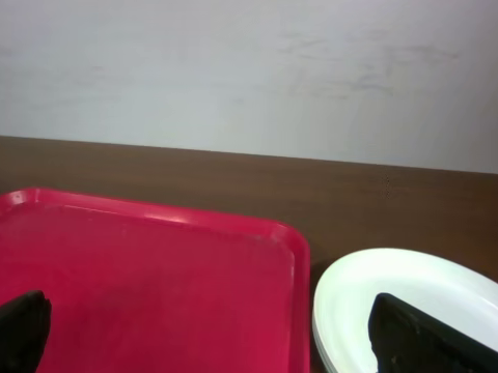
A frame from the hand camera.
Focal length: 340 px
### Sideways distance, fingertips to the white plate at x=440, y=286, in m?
0.217 right

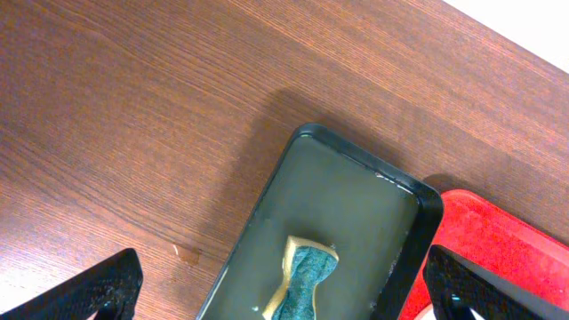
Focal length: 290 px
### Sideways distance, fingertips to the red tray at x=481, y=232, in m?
0.247 right

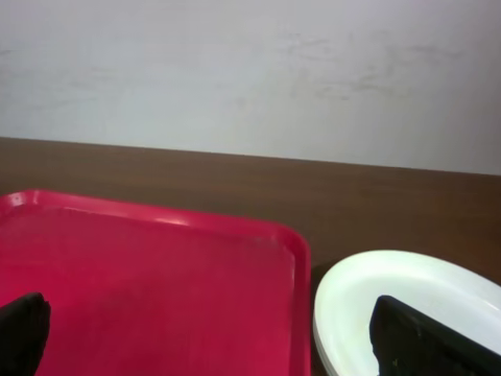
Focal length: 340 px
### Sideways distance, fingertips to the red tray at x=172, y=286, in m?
0.036 left

